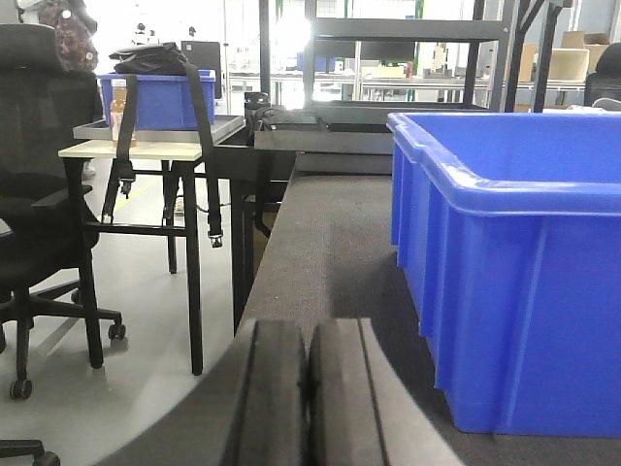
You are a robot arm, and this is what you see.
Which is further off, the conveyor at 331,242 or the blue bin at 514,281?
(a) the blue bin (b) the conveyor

(b) the conveyor

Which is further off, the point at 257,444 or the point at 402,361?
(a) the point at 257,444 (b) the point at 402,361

(b) the point at 402,361

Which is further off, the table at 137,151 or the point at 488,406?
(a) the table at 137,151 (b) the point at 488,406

(a) the table at 137,151

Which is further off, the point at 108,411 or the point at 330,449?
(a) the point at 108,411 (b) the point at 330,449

(a) the point at 108,411

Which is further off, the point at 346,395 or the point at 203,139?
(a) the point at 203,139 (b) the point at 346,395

(a) the point at 203,139

